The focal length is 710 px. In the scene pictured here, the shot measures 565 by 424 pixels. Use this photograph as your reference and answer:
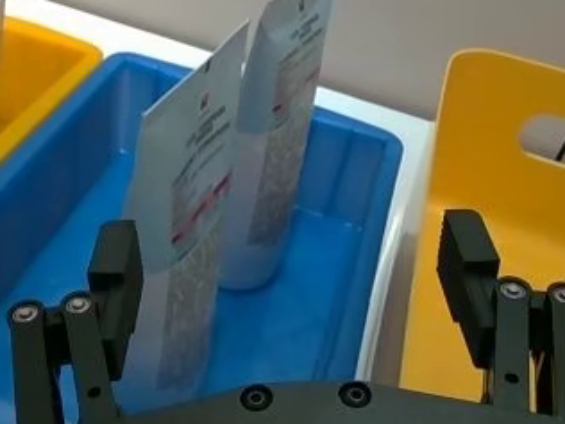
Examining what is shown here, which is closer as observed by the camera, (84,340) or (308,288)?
(84,340)

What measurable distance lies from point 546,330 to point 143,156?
11.1 cm

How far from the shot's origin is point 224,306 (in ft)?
1.226

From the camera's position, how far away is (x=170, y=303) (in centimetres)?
24.3

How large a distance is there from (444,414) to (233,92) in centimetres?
14.5

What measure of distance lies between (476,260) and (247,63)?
0.142 m

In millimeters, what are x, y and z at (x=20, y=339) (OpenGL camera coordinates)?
(-55, -27, -149)

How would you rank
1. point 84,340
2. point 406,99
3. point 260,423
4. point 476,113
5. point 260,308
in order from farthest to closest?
1. point 406,99
2. point 476,113
3. point 260,308
4. point 84,340
5. point 260,423

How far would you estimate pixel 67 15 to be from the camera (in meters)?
0.577

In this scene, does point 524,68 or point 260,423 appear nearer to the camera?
point 260,423

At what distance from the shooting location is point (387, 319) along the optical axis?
37.6cm

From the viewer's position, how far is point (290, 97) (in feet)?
0.985

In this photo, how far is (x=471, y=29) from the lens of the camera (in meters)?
0.520

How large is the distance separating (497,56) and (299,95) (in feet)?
0.475

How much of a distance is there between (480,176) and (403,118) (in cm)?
11.8

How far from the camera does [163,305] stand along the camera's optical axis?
239 mm

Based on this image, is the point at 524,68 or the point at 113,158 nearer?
the point at 524,68

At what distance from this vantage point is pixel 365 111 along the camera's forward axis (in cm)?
54.7

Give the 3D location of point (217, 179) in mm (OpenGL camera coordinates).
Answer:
(-23, 12, -247)

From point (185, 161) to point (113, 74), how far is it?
0.205 meters

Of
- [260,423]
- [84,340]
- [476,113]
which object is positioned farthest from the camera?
[476,113]

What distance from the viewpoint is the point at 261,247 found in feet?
1.189

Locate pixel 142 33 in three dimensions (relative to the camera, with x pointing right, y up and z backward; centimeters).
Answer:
(-11.8, 15.1, -58.0)
